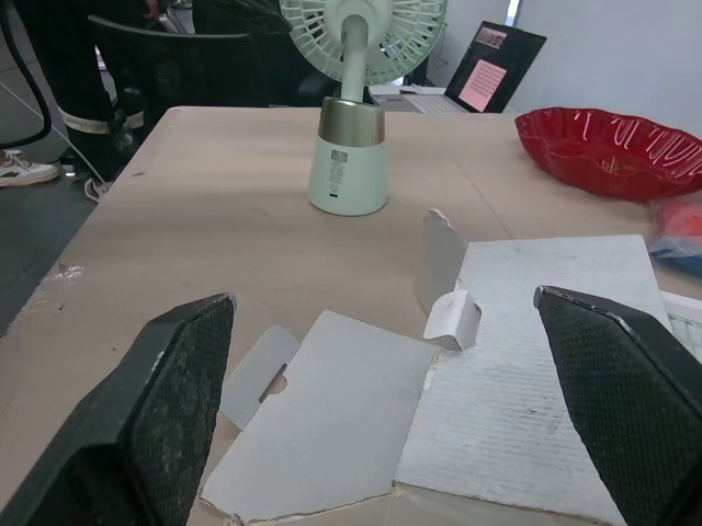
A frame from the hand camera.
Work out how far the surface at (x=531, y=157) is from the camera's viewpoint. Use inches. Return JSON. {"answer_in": 21.9}
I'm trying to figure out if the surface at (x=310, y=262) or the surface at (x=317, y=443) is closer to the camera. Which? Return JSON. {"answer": "surface at (x=317, y=443)"}
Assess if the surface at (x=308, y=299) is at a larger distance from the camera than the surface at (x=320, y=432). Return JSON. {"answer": true}
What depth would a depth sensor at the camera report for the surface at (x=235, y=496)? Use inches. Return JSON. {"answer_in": 8.0}
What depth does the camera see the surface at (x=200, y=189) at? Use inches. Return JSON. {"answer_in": 17.9}
